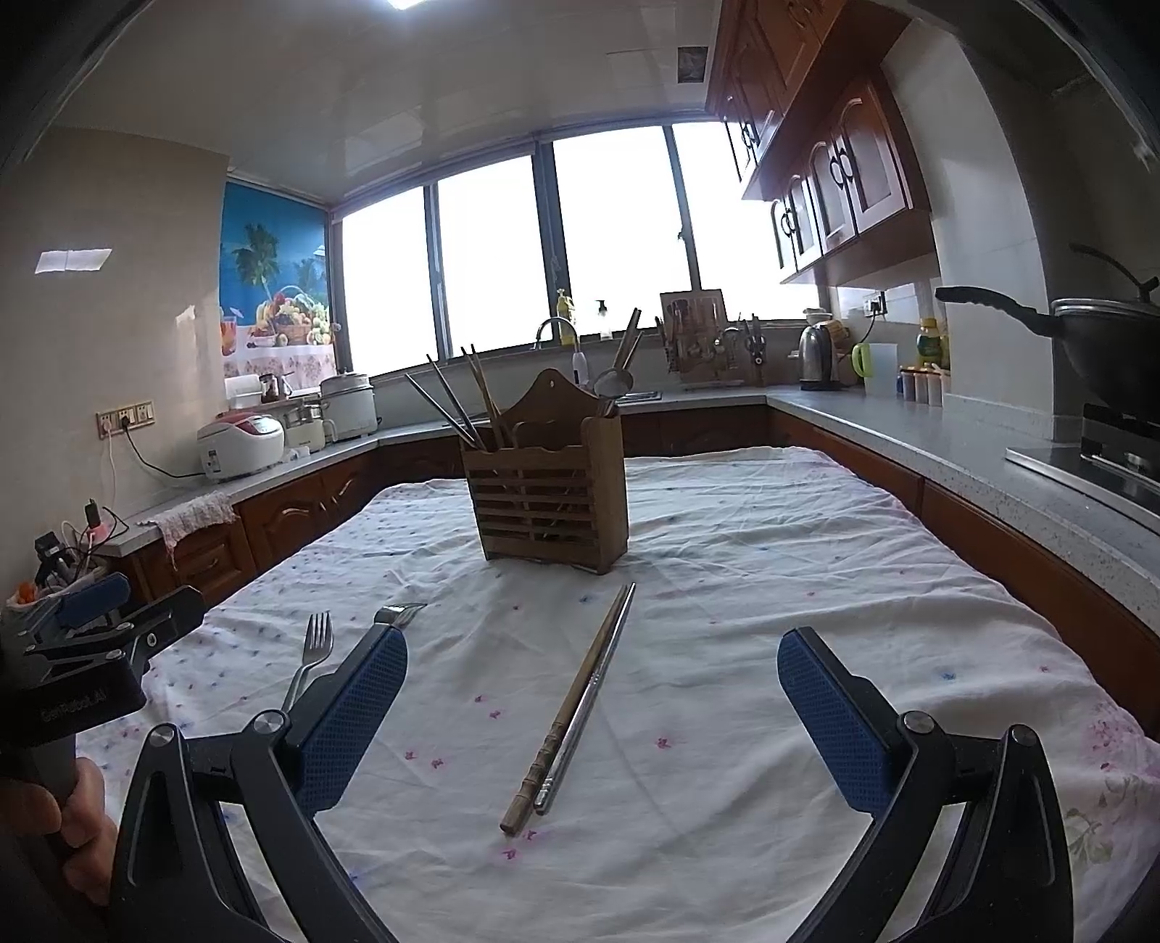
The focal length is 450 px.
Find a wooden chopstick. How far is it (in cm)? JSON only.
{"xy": [517, 813], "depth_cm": 16.0}
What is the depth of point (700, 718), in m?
0.211
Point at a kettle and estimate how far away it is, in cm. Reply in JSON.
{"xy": [815, 348], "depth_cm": 132.0}
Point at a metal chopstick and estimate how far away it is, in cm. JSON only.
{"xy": [573, 731], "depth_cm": 21.3}
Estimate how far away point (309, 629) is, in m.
0.321
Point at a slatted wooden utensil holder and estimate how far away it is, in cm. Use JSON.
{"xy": [549, 499], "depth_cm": 40.8}
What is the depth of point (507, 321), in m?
2.155
